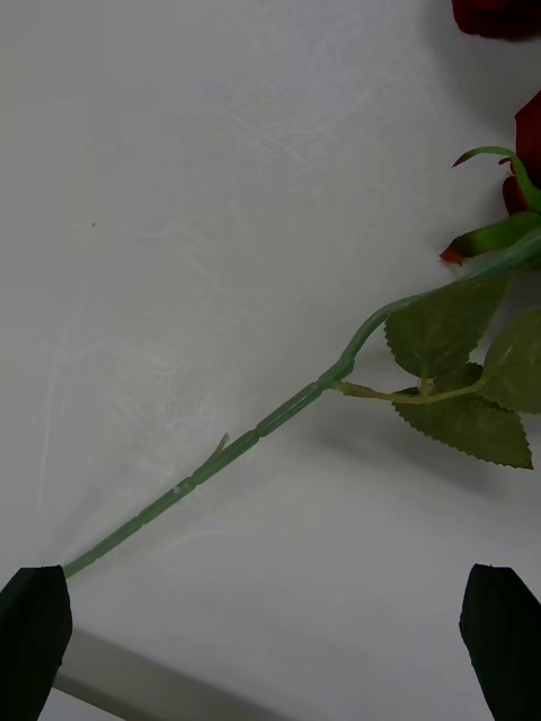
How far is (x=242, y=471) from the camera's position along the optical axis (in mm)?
200

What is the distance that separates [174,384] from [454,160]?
0.499 feet

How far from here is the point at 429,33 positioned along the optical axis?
17.6cm

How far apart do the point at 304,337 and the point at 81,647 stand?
18.9 centimetres

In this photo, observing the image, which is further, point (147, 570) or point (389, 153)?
point (147, 570)

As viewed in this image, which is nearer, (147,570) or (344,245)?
(344,245)

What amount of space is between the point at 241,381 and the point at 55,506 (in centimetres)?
11.2

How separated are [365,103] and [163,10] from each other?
0.321 ft

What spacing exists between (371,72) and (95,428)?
0.649ft

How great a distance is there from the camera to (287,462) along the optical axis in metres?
0.196

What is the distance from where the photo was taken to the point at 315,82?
184 millimetres

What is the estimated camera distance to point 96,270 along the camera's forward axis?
8.00 inches

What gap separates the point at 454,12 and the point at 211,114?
0.345 feet

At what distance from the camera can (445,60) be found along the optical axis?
17.6 cm

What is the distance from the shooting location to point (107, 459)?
0.209m

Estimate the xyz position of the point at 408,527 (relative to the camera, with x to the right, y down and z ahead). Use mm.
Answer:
(61, 73, 191)

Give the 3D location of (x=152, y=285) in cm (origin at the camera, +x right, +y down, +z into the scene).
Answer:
(-5.2, -3.4, 20.0)

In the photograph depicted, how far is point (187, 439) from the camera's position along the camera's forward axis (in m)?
0.202

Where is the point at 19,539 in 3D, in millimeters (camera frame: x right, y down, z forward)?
(-124, 89, 218)

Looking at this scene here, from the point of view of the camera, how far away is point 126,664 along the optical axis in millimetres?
214
